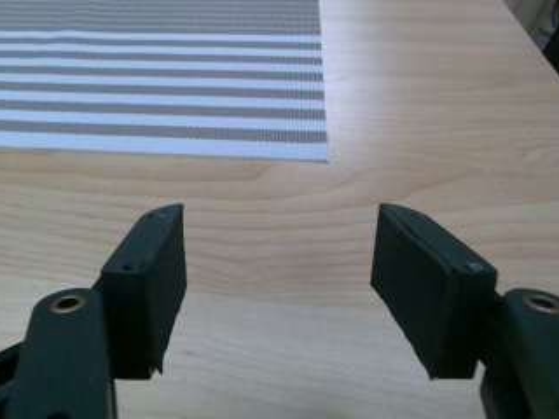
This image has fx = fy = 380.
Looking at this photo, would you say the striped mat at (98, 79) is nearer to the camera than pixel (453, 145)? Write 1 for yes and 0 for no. 0
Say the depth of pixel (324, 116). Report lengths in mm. Pixel (324, 116) sits about 250 millimetres away.
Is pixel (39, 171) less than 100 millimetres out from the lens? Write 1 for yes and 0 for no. 0
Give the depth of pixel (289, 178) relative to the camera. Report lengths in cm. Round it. Depth: 21 centimetres.
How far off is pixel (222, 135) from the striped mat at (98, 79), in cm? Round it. 12 centimetres or so.
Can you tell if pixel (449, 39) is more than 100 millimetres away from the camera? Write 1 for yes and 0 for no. 1
